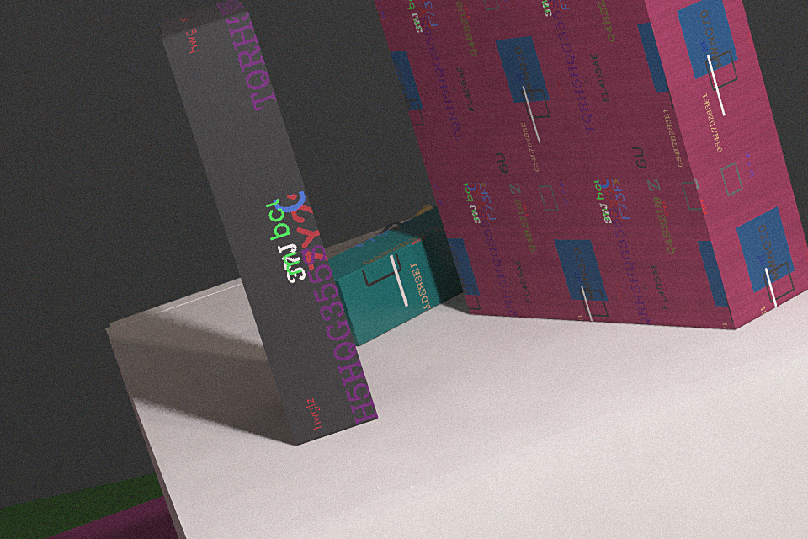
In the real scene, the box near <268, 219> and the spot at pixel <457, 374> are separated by 12 centimeters, point to point.
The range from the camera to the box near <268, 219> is 94 centimeters.
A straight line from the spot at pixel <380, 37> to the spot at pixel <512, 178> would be 314 centimeters long.
